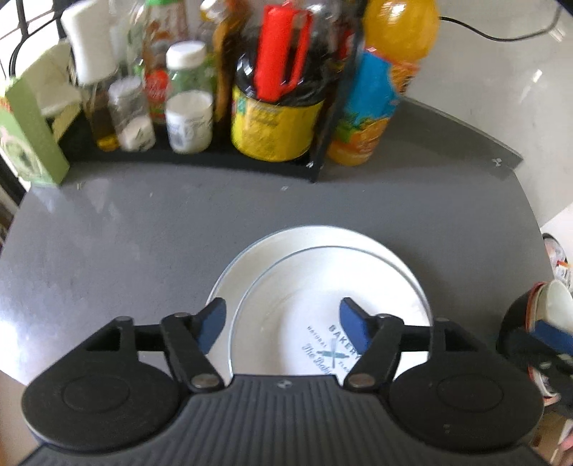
Say whether pixel x=237, y=184 sits closer to the lens than pixel x=484, y=122 does. True or false? True
Any printed plate in view? True or false? True
Depth check: is pixel x=115, y=188 in front of pixel x=306, y=289 from the camera's point of view? True or false? False
